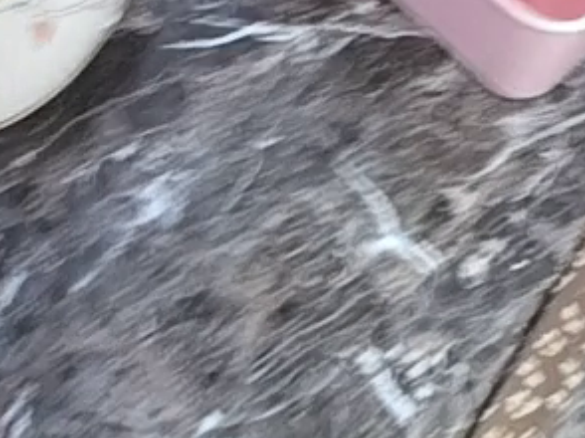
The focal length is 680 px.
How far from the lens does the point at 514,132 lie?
0.340m

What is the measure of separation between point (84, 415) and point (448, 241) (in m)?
0.194

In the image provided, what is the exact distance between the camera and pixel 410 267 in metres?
0.321

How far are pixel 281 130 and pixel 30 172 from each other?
13.9 centimetres

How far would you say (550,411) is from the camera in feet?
0.959

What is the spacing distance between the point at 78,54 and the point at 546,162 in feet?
0.837

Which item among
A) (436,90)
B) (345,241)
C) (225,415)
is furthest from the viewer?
(436,90)

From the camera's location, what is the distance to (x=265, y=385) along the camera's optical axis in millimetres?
309

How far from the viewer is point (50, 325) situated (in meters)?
0.326

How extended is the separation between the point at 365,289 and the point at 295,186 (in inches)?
2.47

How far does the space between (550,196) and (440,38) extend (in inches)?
4.03

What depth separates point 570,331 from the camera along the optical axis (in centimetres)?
30.3

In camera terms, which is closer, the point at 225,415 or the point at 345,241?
the point at 225,415

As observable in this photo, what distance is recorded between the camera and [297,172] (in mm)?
343

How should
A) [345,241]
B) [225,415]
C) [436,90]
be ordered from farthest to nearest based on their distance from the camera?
[436,90] > [345,241] > [225,415]

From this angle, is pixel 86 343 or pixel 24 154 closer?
pixel 86 343

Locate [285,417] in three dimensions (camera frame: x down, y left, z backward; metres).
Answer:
(0.090, 0.004, -0.303)

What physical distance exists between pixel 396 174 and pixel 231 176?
3.27 inches

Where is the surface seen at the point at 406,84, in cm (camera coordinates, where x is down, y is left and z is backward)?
(-7.1, -6.1, -35.5)

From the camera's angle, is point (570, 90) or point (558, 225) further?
point (570, 90)

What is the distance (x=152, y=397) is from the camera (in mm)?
311

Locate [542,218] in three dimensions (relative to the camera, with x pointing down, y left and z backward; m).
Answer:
(0.001, -0.123, -0.323)

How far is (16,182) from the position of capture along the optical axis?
0.354 meters
